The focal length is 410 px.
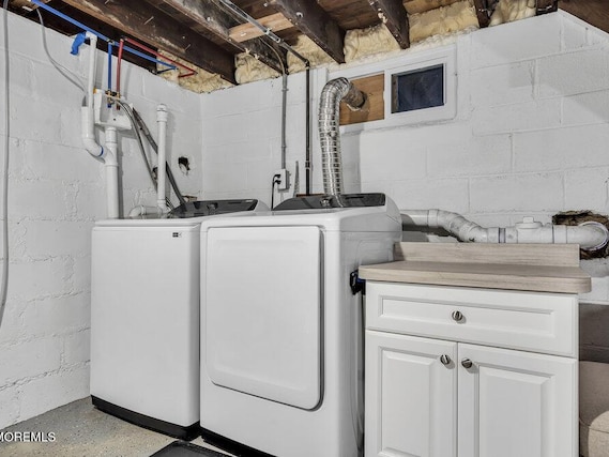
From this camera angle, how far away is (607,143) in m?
1.92

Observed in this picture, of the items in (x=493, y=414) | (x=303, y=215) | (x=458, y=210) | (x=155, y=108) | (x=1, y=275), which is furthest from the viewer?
(x=155, y=108)

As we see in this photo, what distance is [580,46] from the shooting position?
198 centimetres

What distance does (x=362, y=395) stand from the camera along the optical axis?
64.0 inches

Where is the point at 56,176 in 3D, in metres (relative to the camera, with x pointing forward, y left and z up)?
(2.11, 1.29, 0.27)

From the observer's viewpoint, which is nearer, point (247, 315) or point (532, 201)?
point (247, 315)

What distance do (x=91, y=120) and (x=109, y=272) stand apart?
846 mm

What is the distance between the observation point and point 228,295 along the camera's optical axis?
5.61 feet

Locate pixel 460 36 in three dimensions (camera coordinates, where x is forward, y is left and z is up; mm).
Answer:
(2243, -837, 1029)

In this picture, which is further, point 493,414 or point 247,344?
point 247,344

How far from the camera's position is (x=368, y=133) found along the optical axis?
2.50m

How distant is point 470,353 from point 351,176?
4.64ft

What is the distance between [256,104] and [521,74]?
1627 millimetres

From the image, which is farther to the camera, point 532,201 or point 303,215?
point 532,201

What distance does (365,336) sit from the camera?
1.57 meters

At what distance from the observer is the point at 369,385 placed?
59.9 inches

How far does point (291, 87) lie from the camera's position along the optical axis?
2.75 meters

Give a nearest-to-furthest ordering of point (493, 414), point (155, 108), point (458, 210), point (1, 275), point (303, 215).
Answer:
point (493, 414) → point (303, 215) → point (1, 275) → point (458, 210) → point (155, 108)

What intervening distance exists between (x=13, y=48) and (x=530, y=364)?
100 inches

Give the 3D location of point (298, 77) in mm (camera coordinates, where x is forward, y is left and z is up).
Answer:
(2732, 44, 999)

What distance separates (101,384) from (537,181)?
240 cm

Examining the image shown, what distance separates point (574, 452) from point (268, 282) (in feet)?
3.59

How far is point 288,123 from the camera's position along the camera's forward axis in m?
2.76
